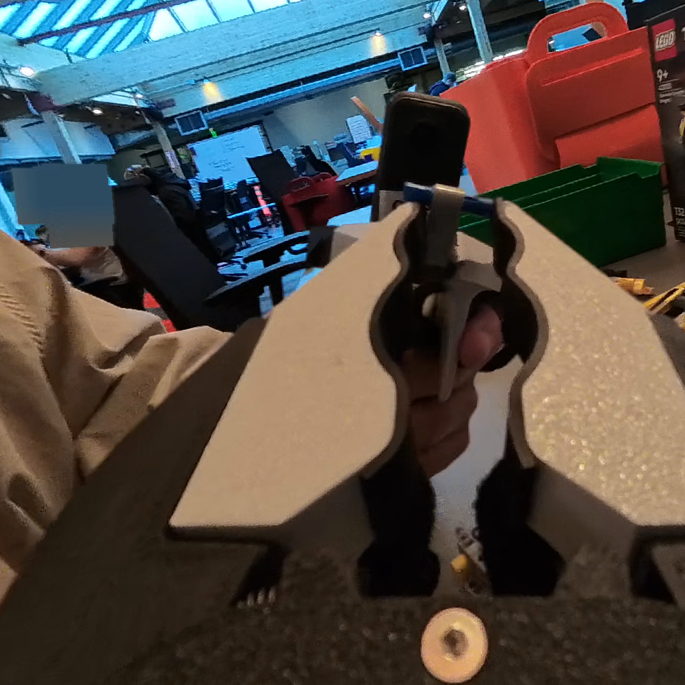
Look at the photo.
does the camera sit more than 0.04m from the point at column 681, row 486
A. Yes B. No
A.
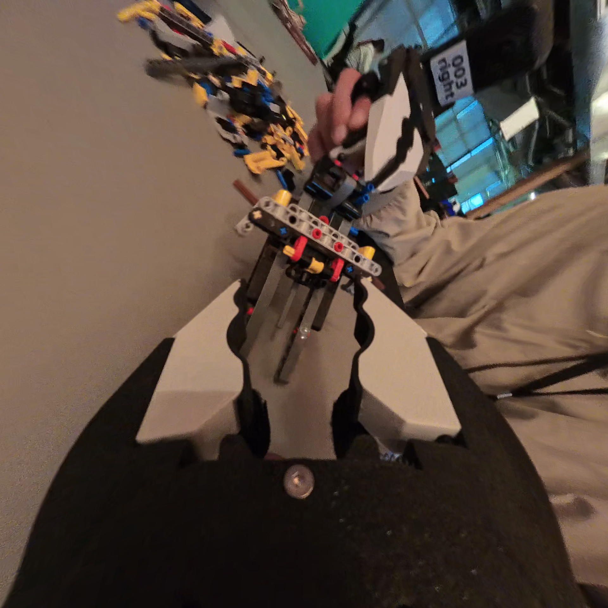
does the camera sit more than 0.24m from the brick assembly at column 312, row 240
A. No B. Yes
A.
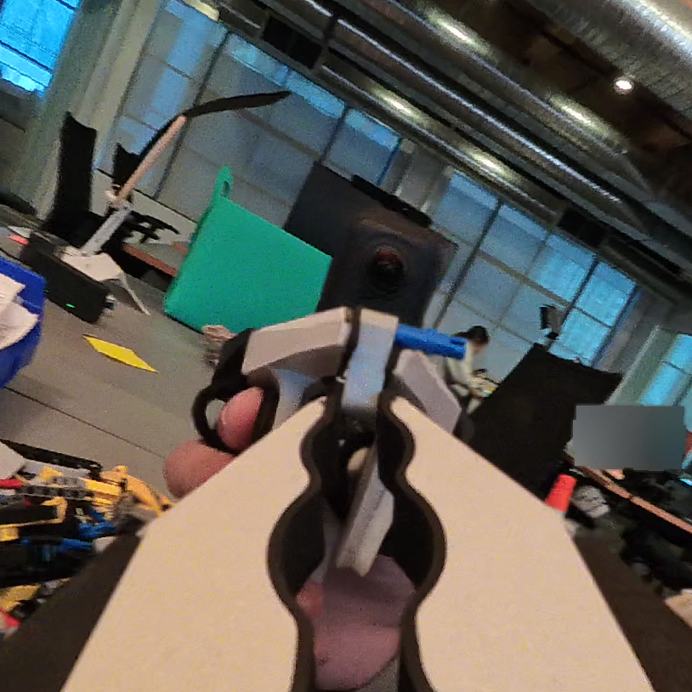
does the camera sit more than 0.1m from the blue pin at column 427, row 344
A. No B. Yes
B.
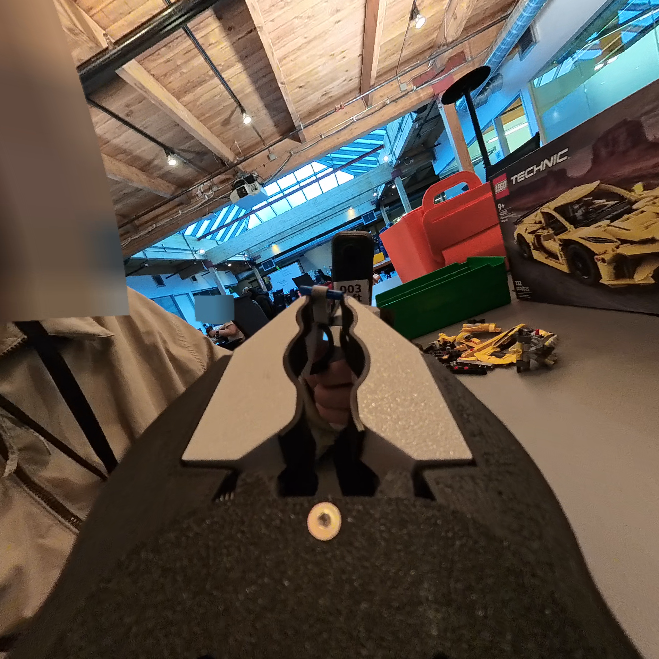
does the camera sit more than 0.6m from the orange carry case at column 447, row 229
A. No B. Yes
B.
